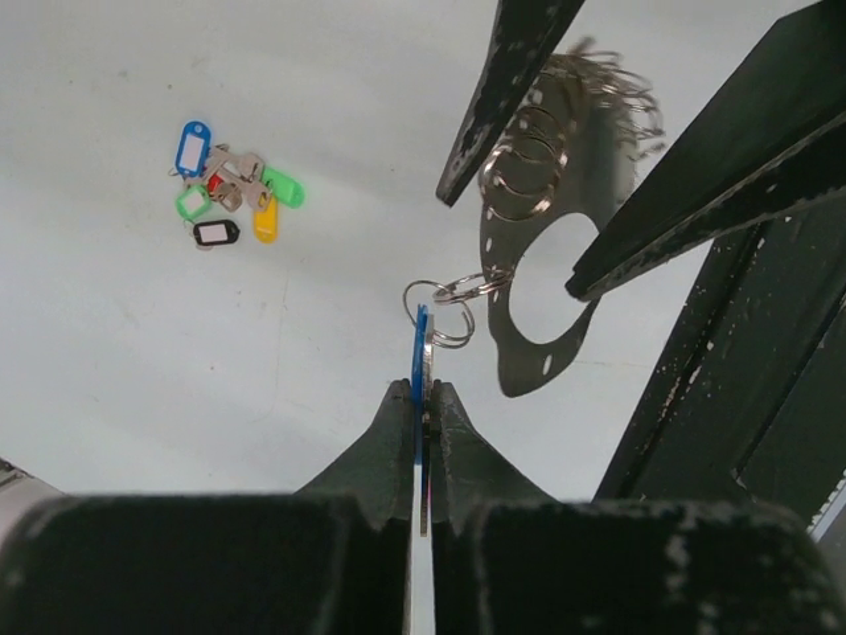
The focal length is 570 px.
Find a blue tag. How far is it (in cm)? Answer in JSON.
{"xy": [192, 152], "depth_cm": 48.7}
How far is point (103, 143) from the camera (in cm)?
52.9
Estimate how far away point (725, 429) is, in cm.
41.0
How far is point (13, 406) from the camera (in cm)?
69.5
